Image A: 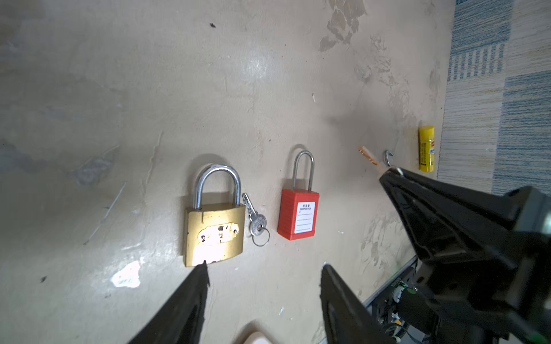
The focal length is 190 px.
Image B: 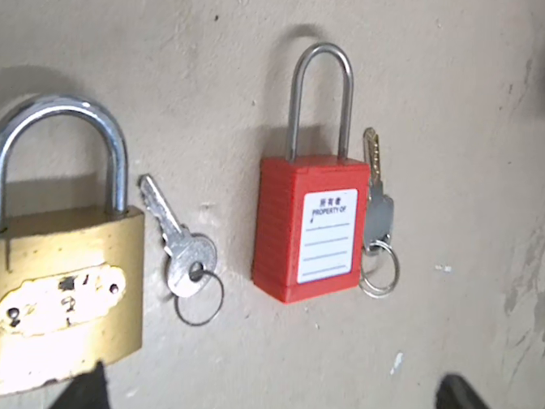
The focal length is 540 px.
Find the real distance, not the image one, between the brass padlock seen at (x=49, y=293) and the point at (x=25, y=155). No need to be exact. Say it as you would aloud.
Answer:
thirty-six millimetres
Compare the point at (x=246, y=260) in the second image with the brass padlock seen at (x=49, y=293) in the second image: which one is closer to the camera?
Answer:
the brass padlock seen at (x=49, y=293) in the second image
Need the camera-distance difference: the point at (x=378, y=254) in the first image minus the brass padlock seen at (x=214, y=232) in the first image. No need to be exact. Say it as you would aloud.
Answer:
two hundred sixteen millimetres
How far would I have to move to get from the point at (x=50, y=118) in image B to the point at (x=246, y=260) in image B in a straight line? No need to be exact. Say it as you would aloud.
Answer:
eighty-eight millimetres
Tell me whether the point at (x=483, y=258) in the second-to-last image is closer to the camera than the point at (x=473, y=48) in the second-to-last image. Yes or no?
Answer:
yes
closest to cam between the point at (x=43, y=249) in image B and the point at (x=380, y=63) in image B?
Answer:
the point at (x=43, y=249) in image B
